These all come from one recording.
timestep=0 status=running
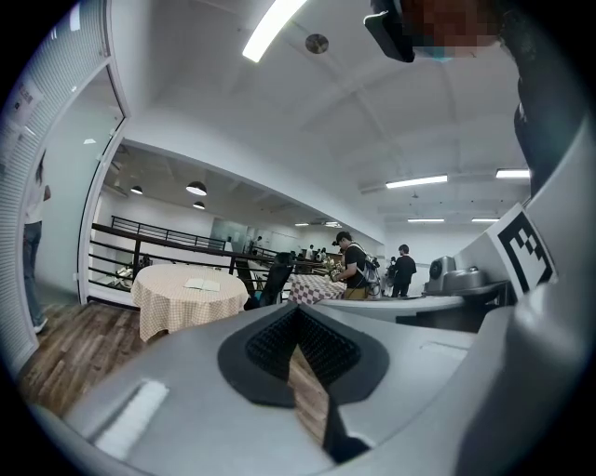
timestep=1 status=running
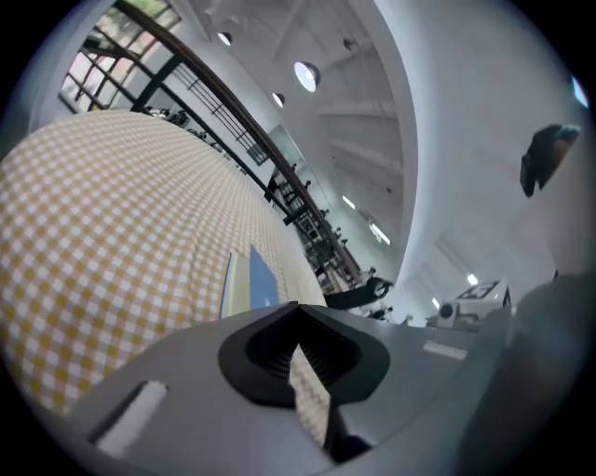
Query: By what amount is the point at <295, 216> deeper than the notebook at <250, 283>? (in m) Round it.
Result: 0.9
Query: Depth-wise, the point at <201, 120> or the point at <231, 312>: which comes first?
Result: point at <231, 312>
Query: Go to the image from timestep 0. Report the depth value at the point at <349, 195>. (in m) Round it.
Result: 4.3
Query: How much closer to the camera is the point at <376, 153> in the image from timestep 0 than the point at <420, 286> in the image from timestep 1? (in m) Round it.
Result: 1.9
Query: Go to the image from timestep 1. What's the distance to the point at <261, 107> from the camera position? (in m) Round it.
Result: 4.9
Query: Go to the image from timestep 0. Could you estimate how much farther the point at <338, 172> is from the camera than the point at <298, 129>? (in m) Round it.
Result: 1.1
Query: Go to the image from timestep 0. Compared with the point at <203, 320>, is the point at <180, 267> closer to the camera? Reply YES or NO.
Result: NO
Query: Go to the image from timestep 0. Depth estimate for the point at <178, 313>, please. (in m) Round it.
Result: 0.7
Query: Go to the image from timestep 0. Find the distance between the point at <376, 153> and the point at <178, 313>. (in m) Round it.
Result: 4.5
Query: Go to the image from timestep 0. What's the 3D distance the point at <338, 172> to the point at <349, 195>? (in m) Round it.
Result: 0.8
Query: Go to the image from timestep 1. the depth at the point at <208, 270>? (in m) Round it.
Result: 0.2
